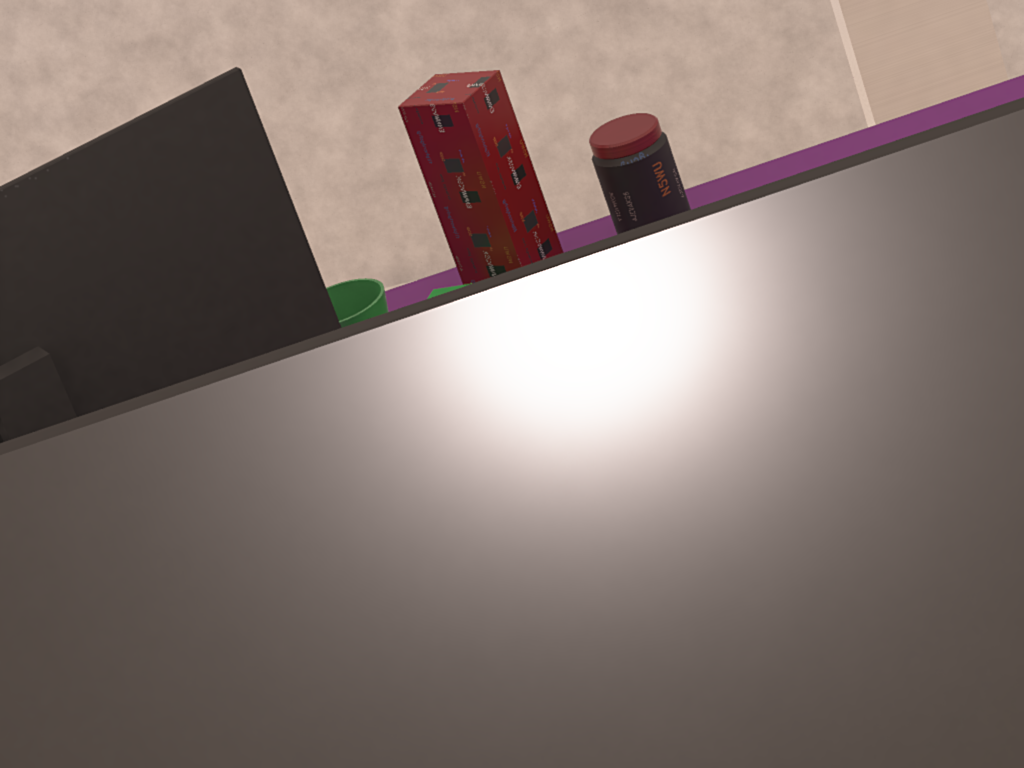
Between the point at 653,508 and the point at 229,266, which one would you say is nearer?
the point at 653,508

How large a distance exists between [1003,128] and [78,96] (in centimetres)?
332.3

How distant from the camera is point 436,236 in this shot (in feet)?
17.665

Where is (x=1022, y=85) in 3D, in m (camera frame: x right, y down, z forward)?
(0.482, -0.282, 3.040)

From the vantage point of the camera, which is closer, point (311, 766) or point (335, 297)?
point (311, 766)

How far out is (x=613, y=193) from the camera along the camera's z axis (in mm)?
2956

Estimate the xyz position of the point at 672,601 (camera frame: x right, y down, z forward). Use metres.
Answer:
(0.117, 0.158, 2.338)

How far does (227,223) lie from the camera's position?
2545 mm

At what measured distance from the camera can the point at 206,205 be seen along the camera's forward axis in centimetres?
253.3

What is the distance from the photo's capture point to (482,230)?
116.31 inches

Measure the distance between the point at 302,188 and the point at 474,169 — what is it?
2478 millimetres

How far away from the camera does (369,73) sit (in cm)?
525.7

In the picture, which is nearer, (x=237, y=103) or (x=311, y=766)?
(x=311, y=766)

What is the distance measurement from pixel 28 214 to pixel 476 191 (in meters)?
0.580

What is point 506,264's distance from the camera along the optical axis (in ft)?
9.716

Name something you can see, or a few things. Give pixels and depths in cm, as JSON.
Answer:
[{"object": "jar", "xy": [637, 171], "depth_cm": 293.6}]

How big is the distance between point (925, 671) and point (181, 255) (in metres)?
0.665

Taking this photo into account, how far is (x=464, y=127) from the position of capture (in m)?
2.897
